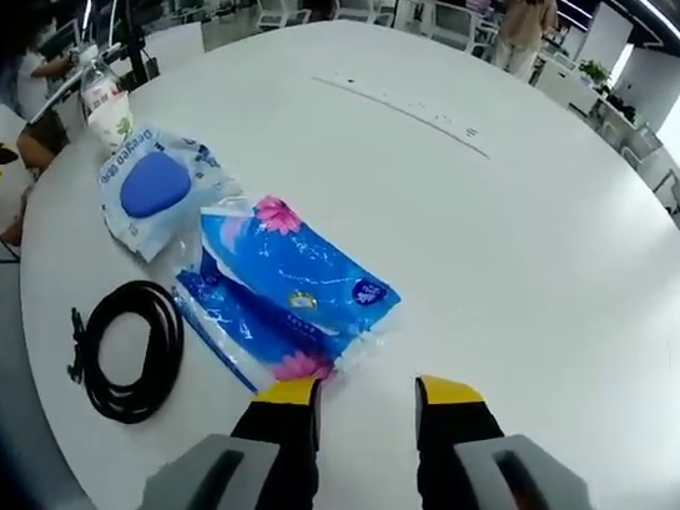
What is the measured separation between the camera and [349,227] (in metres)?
0.201

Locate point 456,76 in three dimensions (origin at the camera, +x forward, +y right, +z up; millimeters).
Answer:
(418, 231, 374)

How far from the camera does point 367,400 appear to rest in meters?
0.139

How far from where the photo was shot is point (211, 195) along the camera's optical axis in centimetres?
19.7

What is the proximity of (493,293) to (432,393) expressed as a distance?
12.6cm

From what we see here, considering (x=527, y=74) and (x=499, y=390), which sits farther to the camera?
(x=527, y=74)

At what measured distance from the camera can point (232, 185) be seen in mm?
207

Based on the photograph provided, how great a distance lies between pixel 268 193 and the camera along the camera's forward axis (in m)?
0.216

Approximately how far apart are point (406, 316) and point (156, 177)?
263mm

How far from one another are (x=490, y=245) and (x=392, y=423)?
6.38 inches

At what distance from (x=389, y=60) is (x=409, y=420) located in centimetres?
58.0

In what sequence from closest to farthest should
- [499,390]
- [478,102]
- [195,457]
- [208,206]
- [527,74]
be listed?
[195,457]
[499,390]
[208,206]
[478,102]
[527,74]

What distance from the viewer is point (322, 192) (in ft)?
0.717

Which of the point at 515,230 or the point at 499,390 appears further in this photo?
the point at 515,230

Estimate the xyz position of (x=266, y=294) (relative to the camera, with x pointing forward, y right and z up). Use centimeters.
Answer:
(14.1, -4.1, -2.2)

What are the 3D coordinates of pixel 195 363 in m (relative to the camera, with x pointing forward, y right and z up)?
(0.144, -0.096, -0.069)

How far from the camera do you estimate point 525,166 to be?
26.8 centimetres

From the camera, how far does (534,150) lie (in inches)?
11.69

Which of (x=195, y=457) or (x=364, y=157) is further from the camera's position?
(x=364, y=157)

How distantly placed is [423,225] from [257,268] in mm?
132

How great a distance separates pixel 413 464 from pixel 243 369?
0.388 ft

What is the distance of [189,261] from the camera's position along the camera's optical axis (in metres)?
0.181

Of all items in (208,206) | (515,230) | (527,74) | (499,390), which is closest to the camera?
(499,390)
